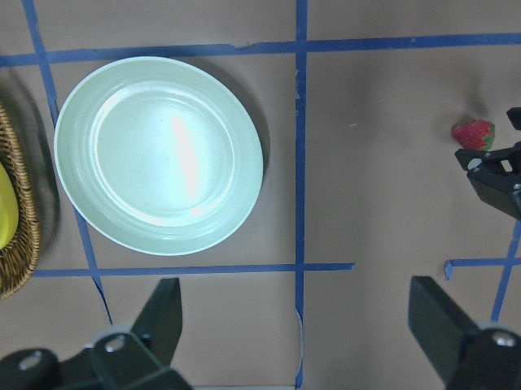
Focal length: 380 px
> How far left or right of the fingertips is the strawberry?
17.5cm to the right
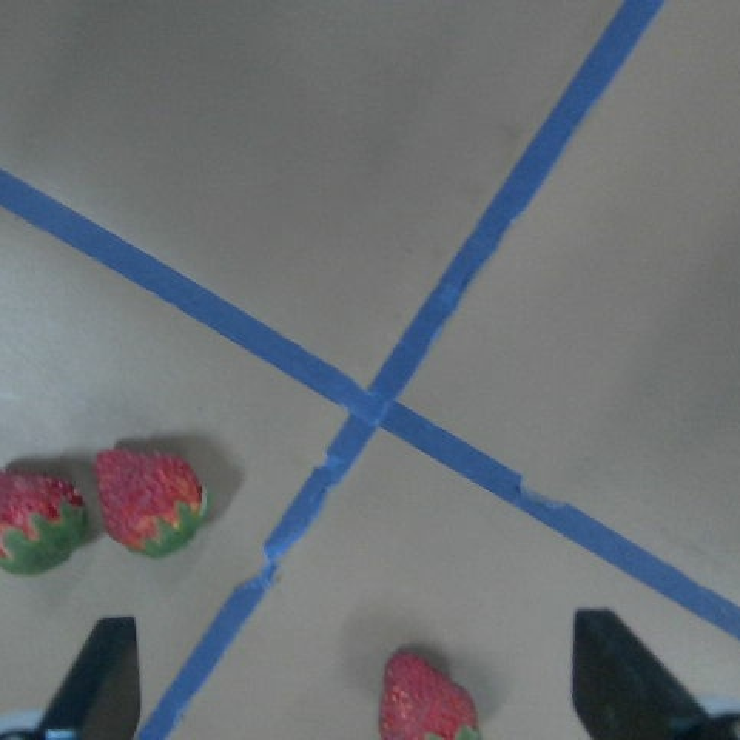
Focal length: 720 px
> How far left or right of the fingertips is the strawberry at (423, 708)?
2.7cm to the right
